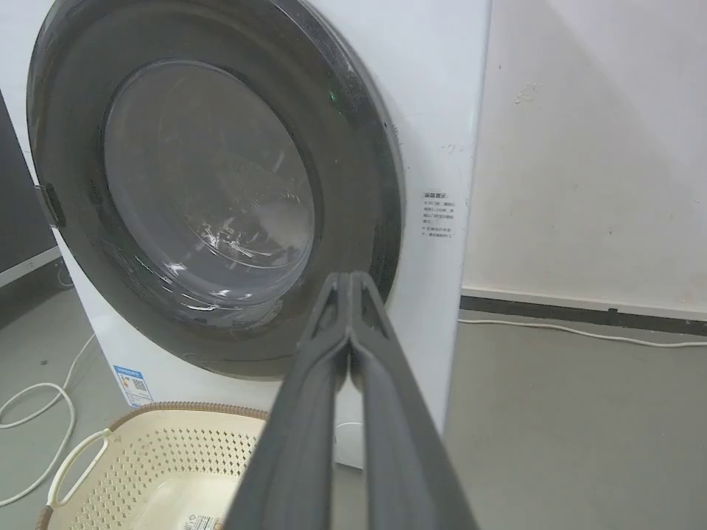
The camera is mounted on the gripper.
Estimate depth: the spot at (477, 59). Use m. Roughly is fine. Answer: 0.29 metres
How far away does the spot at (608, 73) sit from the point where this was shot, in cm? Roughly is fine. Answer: 68 centimetres
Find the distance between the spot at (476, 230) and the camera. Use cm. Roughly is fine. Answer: 89 centimetres
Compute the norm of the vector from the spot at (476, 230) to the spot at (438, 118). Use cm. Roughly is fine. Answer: 62 centimetres
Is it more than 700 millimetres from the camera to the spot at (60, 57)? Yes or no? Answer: No
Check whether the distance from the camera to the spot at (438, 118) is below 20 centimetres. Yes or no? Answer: No
